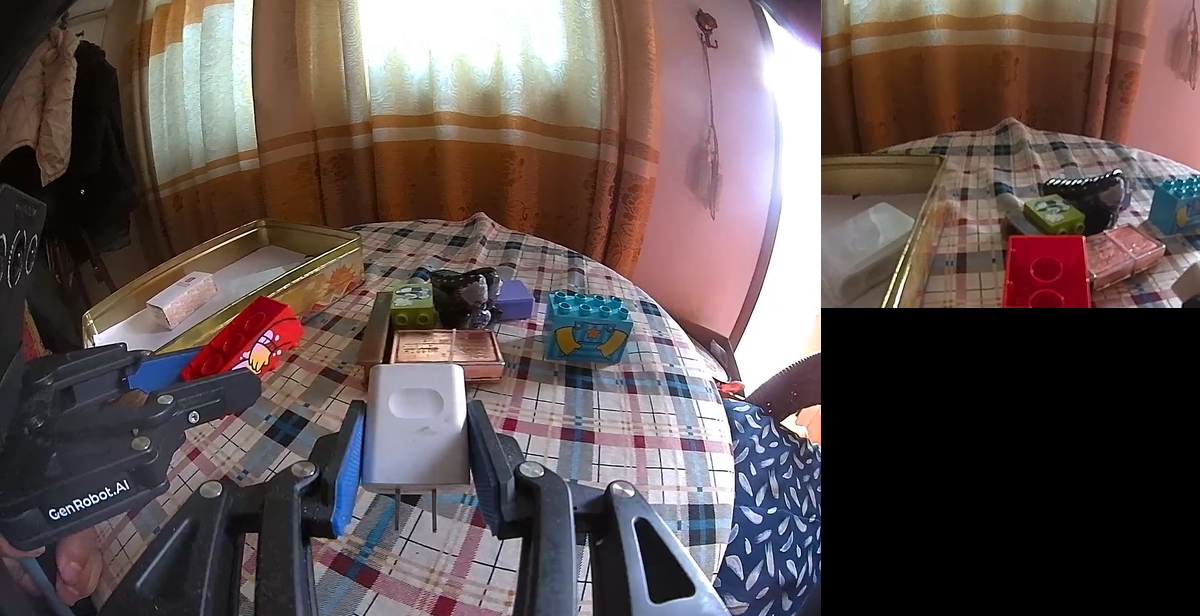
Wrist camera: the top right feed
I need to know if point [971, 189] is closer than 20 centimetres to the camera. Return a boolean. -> False
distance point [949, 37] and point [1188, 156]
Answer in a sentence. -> The distance from point [949, 37] to point [1188, 156] is 782 millimetres.
